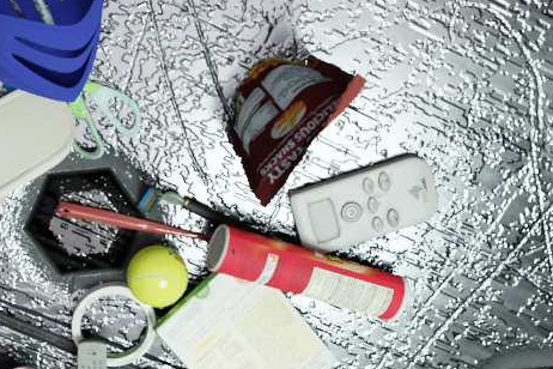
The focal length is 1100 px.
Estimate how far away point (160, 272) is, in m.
1.131
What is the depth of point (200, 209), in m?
1.155
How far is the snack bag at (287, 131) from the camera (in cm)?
103.3
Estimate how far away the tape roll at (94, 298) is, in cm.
120.8
